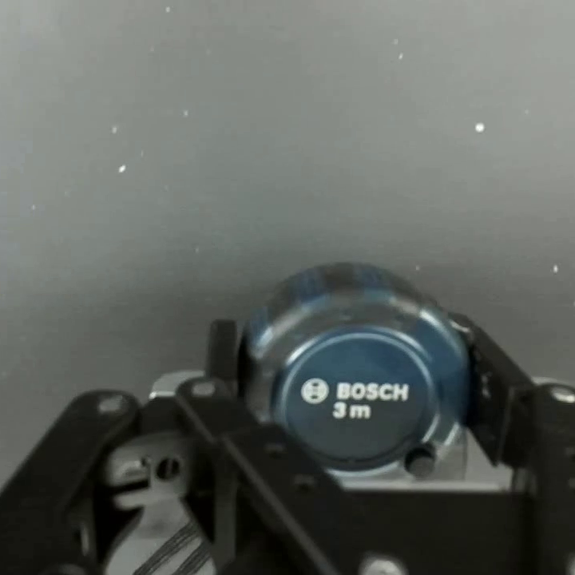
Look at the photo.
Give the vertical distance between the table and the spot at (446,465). 6.8 centimetres
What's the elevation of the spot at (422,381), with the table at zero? 6.9 centimetres
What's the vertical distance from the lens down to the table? 20.1 centimetres
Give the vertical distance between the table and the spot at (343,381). 6.9 centimetres
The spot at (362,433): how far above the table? 6.9 centimetres
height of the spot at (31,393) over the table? 0.0 centimetres
